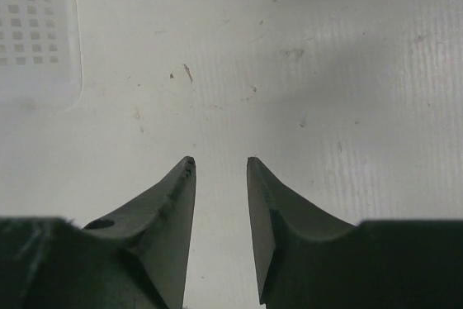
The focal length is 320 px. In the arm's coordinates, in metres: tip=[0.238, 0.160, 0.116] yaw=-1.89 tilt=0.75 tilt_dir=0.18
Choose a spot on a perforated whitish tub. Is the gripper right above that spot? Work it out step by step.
Perforated whitish tub: at (16, 8)
Spot straight below the gripper: (277, 121)
Offset right in the image ≈ -0.272 m
Offset up in the image ≈ 0.092 m
Image right, in the arm's axes = (cos(yaw), sin(yaw)) = (cos(-1.89), sin(-1.89)) = (-0.314, -0.949)
Image up, in the arm's axes = (-sin(yaw), cos(yaw)) = (0.949, -0.314)
Move = offset right × image right + offset up × image up = -0.272 × (-0.314, -0.949) + 0.092 × (0.949, -0.314) = (0.173, 0.229) m
Goal = tip + move = (0.238, 0.160) + (0.173, 0.229) = (0.411, 0.389) m
Distance to move = √(0.173² + 0.229²) = 0.287 m
Lined up (within 0.02 m)? 0.287 ≥ 0.02, so no
